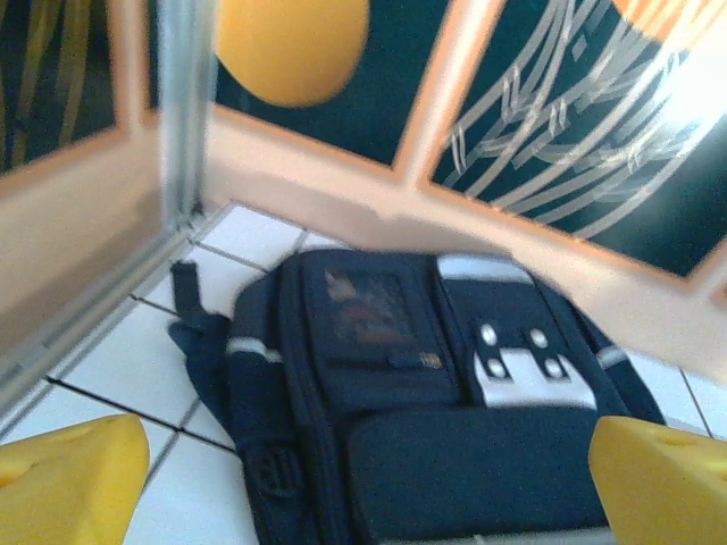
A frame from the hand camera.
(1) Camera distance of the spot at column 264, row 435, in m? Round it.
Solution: 0.30 m
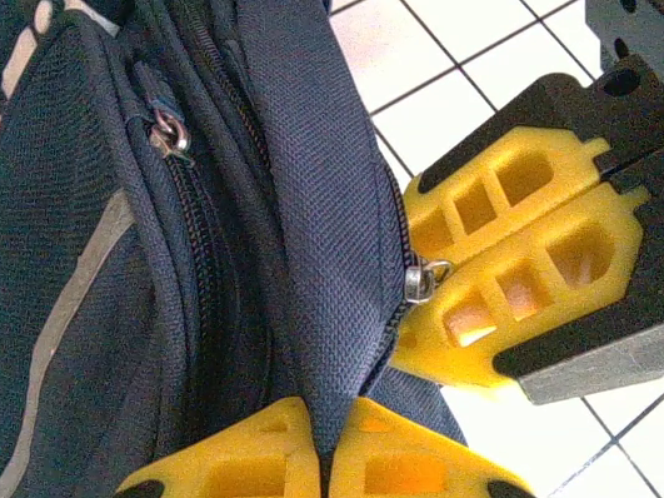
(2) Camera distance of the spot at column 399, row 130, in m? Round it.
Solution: 0.41 m
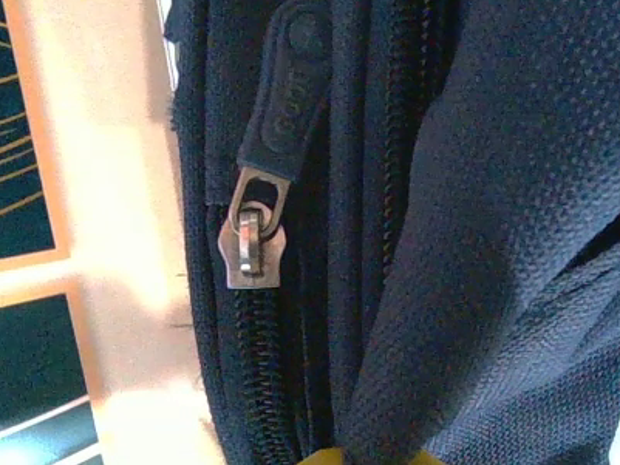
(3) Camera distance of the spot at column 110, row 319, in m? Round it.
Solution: 0.61 m
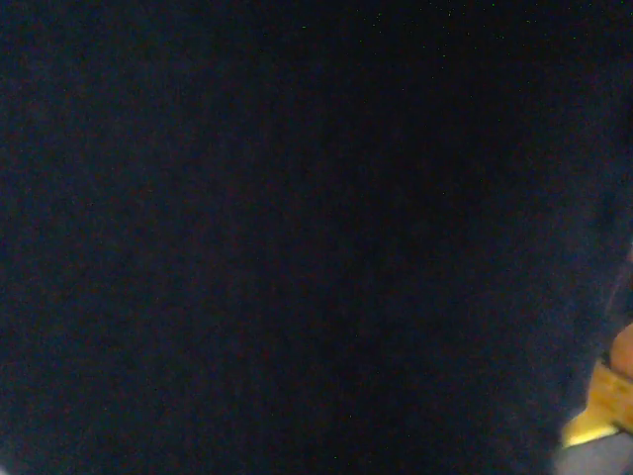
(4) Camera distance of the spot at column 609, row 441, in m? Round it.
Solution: 0.18 m
